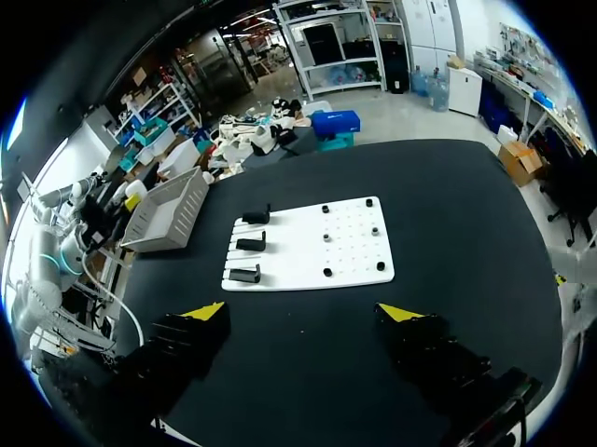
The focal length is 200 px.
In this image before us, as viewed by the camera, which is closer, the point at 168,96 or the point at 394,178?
the point at 394,178

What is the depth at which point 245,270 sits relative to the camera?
319 millimetres

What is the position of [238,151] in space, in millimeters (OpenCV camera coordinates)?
(-333, -429, 919)

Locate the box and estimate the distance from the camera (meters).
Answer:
[173, 212], 0.404 meters

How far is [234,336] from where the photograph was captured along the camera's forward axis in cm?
28.9

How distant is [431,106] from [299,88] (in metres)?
2.437

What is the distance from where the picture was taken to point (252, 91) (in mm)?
3925

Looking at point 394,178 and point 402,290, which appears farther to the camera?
point 394,178

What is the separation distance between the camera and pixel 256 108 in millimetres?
3027

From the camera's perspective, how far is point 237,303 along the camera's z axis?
1.056ft

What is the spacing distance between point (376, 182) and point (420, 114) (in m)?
2.249

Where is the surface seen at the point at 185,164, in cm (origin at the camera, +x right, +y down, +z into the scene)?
(-106.0, -63.0, 147.2)

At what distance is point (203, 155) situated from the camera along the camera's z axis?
1.578 meters

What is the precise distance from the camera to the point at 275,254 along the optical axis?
34.2 centimetres

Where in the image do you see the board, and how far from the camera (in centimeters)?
(308, 244), 33.4 centimeters

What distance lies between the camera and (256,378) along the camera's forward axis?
0.241 meters

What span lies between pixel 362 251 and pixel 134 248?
26.56 inches

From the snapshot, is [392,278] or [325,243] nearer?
[392,278]

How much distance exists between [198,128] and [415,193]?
3.759 m
